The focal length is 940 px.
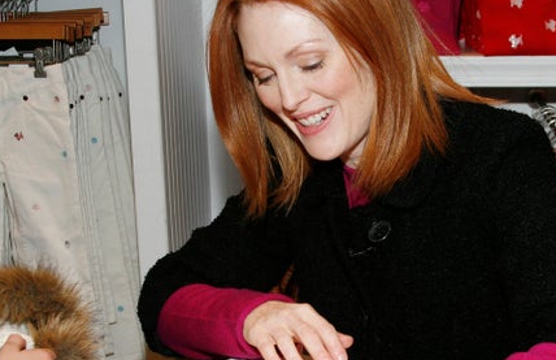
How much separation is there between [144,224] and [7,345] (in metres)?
1.15

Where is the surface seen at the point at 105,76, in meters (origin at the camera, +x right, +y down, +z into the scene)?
(-0.47, -0.28, 2.59)

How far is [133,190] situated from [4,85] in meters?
0.44

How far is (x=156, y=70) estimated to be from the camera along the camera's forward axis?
2242 millimetres

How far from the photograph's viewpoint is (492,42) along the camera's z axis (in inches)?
95.4

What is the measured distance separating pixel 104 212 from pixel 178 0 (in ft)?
1.99

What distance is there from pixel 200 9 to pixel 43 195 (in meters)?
0.76

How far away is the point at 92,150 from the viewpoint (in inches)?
99.9

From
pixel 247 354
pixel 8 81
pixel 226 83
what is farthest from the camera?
pixel 8 81

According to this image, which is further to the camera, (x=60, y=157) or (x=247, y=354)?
(x=60, y=157)

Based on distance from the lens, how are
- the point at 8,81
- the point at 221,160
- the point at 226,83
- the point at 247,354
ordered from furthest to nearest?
1. the point at 221,160
2. the point at 8,81
3. the point at 226,83
4. the point at 247,354

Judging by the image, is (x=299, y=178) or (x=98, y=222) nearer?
(x=299, y=178)

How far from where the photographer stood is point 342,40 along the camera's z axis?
4.45 feet

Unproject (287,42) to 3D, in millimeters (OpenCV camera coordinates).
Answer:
(14, -196, 1350)

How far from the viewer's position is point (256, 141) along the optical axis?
1597 mm

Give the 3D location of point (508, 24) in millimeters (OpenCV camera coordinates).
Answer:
(583, -394, 2406)

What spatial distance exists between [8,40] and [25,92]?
14.9 inches

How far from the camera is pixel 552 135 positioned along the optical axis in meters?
2.60

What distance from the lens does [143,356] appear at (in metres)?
2.60

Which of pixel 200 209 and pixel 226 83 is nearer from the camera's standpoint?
pixel 226 83

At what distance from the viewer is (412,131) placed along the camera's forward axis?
4.64ft

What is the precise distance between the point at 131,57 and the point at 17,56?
0.45 metres

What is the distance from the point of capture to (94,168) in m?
2.54
